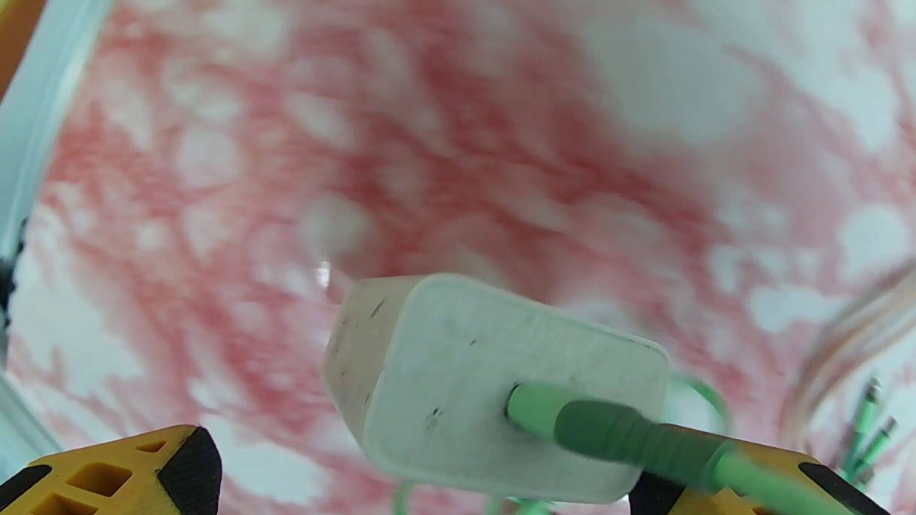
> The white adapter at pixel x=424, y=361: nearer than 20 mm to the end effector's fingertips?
No.
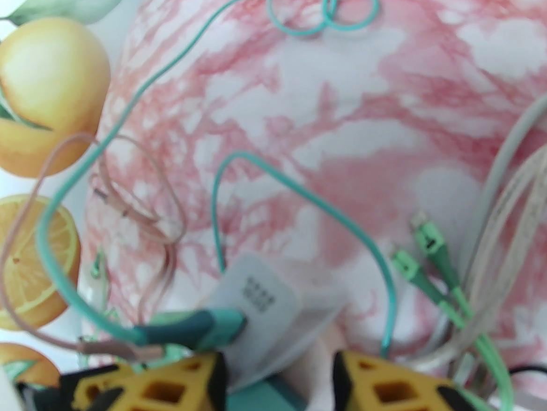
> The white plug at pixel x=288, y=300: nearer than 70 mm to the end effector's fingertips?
Yes.
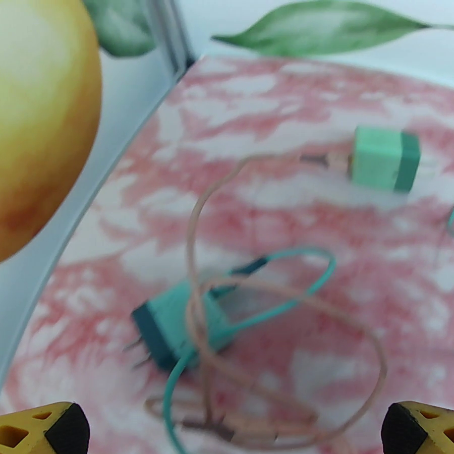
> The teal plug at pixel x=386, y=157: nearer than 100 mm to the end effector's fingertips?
No.
